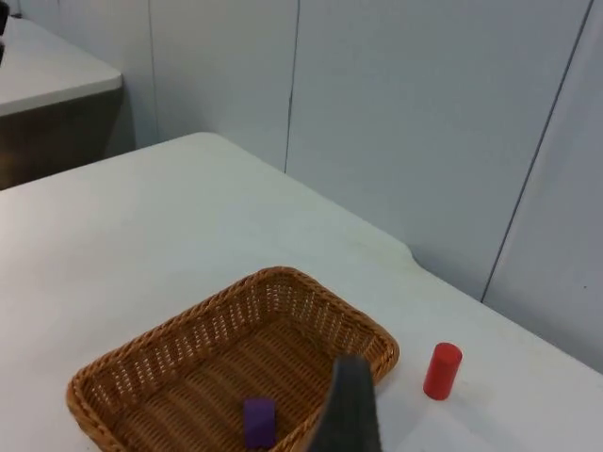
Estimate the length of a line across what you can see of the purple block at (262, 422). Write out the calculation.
Real size ≈ 3.1 cm
Opposite edges: (243, 423), (275, 422)
Size in pixels = √((275 − 243)² + (423 − 422)²) = 32 px
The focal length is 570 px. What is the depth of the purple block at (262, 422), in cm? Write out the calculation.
Distance = focal length × real size / size in pixels = 570 × 3.1 / 32 = 55.2 cm
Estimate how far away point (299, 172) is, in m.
1.021
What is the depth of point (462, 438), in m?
0.600
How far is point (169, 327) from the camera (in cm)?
60.1
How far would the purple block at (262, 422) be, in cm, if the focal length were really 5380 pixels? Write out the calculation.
Distance = focal length × real size / size in pixels = 5380 × 3.1 / 32 = 521.2 cm
